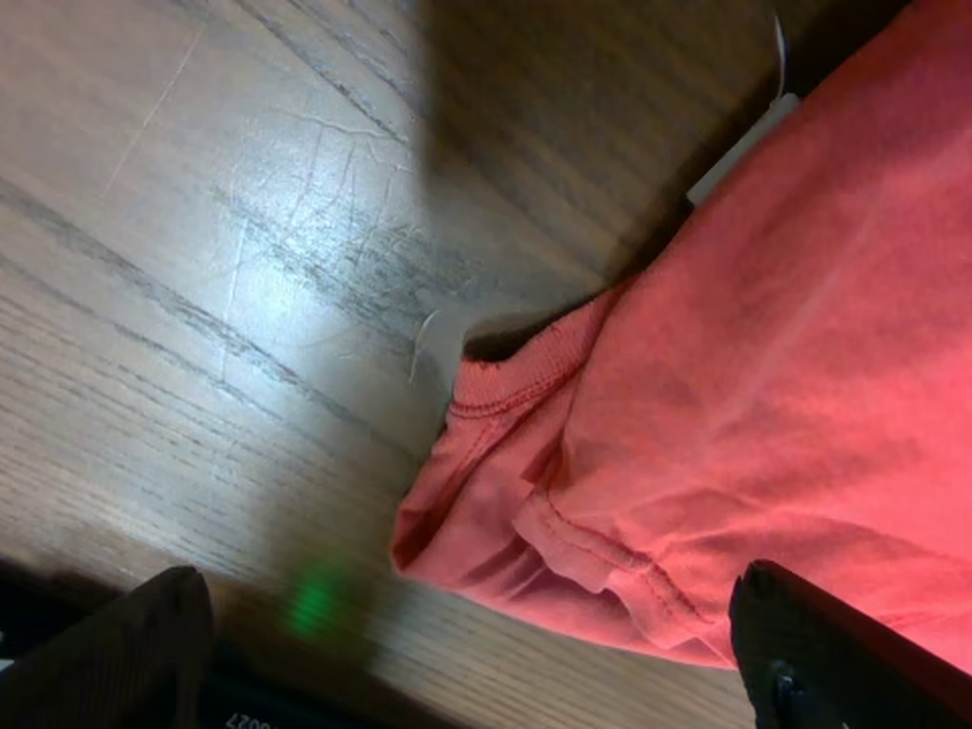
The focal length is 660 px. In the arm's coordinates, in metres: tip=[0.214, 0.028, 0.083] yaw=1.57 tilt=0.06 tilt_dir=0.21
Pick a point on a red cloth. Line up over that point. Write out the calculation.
Red cloth: at (821, 406)
Where the gripper would land: (466, 317)
Gap right in the picture ≈ 0.090 m
Gap up in the picture ≈ -0.013 m
Picture right, in the arm's axes = (cos(yaw), sin(yaw)) = (cos(1.57), sin(1.57)) = (0.001, 1.000)
Picture up, in the arm's axes = (-sin(yaw), cos(yaw)) = (-1.000, 0.001)
Move = gap right × picture right + gap up × picture up = 0.090 × (0.001, 1.000) + (-0.013) × (-1.000, 0.001) = (0.013, 0.090) m
Goal = tip + move = (0.214, 0.028) + (0.013, 0.090) = (0.227, 0.118) m
Distance to move = √(0.013² + 0.090²) = 0.091 m
Already lined up (within 0.02 m)? 0.091 ≥ 0.02, so no
